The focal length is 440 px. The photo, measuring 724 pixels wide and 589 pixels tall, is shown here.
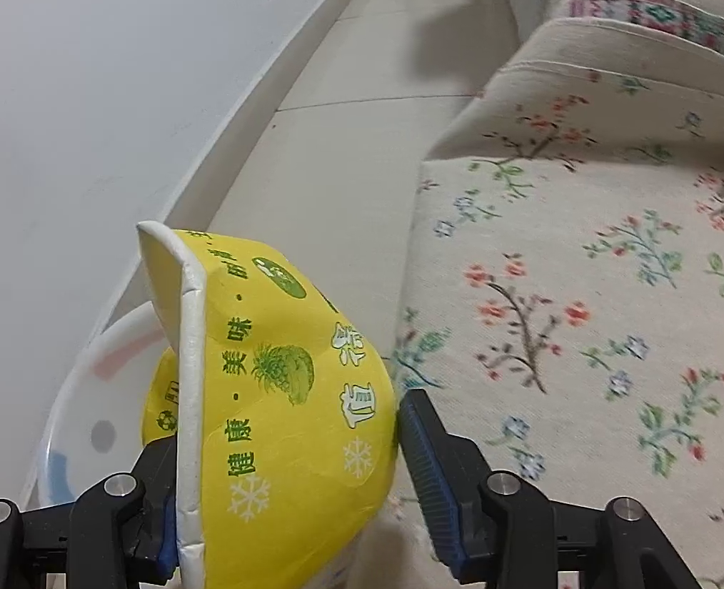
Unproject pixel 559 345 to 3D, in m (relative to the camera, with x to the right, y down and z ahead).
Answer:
(0.077, 0.020, 0.158)

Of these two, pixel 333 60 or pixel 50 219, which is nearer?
pixel 50 219

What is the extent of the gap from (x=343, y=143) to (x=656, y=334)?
0.755m

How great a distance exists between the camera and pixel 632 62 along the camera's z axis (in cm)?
16.7

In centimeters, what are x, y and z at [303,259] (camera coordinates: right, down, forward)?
(-8.8, -5.4, 66.5)

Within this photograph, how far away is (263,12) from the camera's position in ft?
2.844

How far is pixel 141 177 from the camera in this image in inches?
23.79

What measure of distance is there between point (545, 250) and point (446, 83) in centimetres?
82.9

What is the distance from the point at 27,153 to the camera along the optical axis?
1.344 feet

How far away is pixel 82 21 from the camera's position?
0.442m

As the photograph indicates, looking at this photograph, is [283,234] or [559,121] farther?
[283,234]

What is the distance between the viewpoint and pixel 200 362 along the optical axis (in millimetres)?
75

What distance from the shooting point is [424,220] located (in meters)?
0.212

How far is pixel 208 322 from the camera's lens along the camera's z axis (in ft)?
0.264

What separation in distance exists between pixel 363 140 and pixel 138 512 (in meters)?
0.819

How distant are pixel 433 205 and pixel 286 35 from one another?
1.000 metres

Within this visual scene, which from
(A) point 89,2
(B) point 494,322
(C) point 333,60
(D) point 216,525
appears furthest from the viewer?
(C) point 333,60
